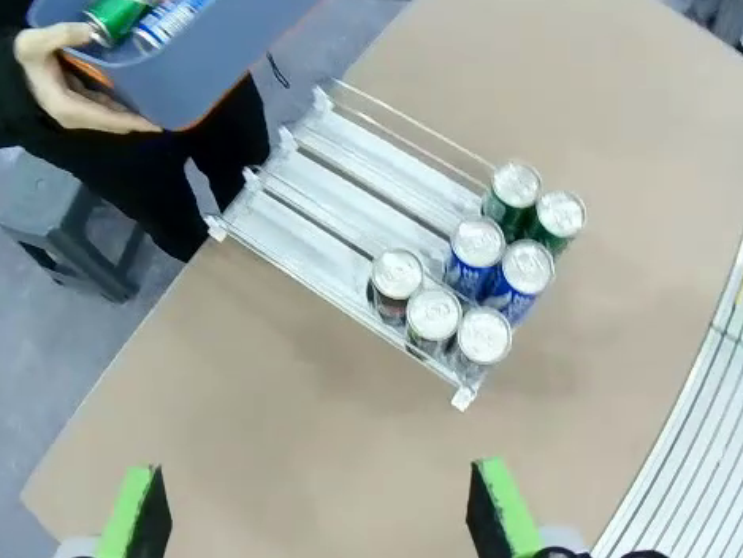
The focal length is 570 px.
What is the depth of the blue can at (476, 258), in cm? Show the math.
Actual size ≈ 4.7 cm
Endpoints: (450, 251), (497, 265)
Size in the image = √((497 - 450)² + (265 - 251)²) = 49 px
Depth = focal length × actual size / size in the image = 570 × 4.7 / 49 = 54.7 cm
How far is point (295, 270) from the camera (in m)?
0.684
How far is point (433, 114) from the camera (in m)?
0.731
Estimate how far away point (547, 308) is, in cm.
64.2
